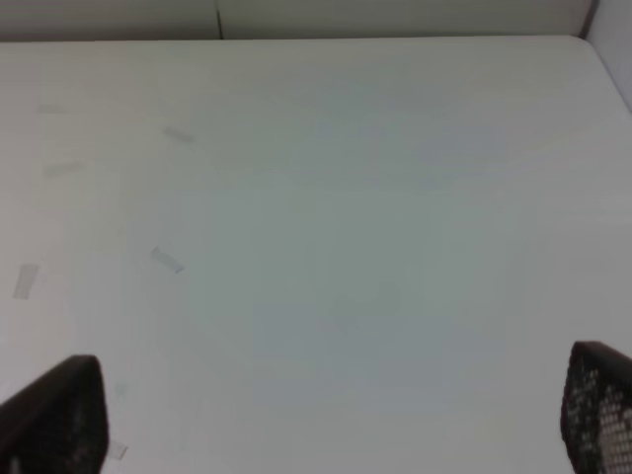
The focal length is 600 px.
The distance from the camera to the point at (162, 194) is 0.513 meters.
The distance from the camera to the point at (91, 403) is 0.105 meters.
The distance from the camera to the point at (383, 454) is 0.374 meters.
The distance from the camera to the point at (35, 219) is 0.493 meters.
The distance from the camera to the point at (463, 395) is 0.400 meters.
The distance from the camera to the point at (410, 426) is 0.386 meters.
